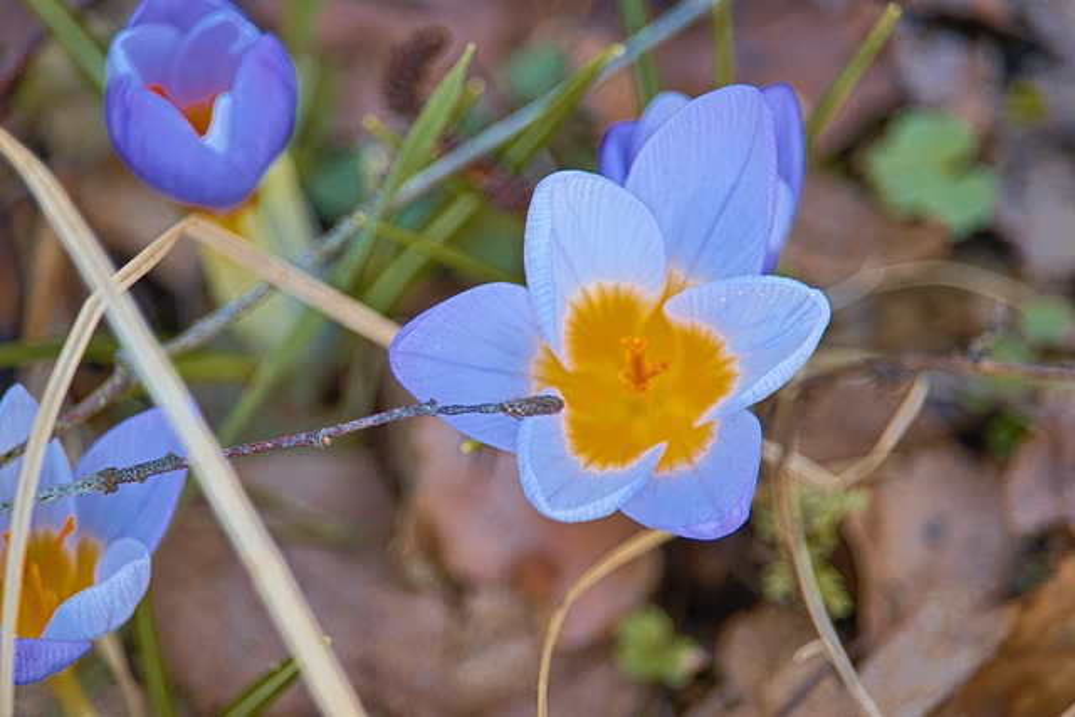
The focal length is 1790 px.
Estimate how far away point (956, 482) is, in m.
0.257
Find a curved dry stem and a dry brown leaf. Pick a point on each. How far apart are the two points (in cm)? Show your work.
Curved dry stem: at (929, 279), depth: about 27.8 cm
Dry brown leaf: at (513, 534), depth: about 25.1 cm
Gap in the image plane: about 7.4 cm
Depth gap = 27.8 - 25.1 = 2.7 cm
Total distance = sqrt(gap in the image plane^2 + depth gap^2) = sqrt(7.4^2 + 2.7^2) = 7.9 cm
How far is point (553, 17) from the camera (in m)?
0.295
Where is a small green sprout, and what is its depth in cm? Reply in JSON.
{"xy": [933, 172], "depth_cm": 27.6}
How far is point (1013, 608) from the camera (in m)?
0.244
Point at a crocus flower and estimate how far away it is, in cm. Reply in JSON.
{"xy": [635, 329], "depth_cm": 21.8}
